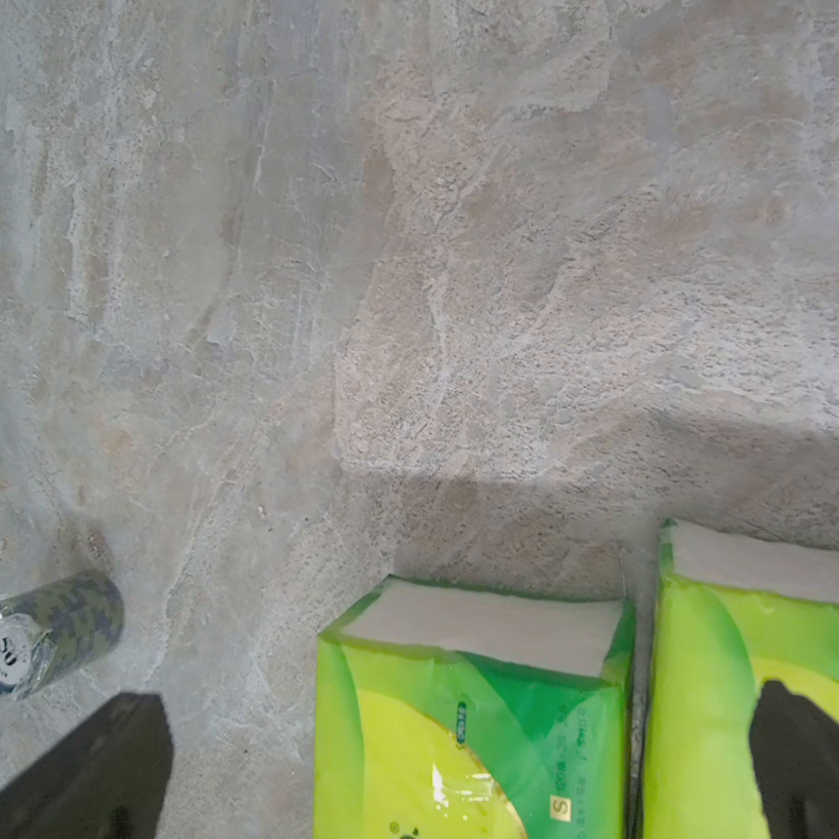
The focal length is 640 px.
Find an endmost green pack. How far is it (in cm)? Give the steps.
Position in the image: (472, 689)
Endpoints: (316, 736), (627, 746)
Size in the image = √((627 - 316)² + (746 - 736)²) = 311 px
Physical size ≈ 9.3 cm
Distance from the camera = focal length · physical size / size in the image = 640 · 9.3 / 311 = 19.1 cm
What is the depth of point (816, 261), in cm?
21.4
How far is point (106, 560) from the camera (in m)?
0.303
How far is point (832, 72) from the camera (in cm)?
21.3
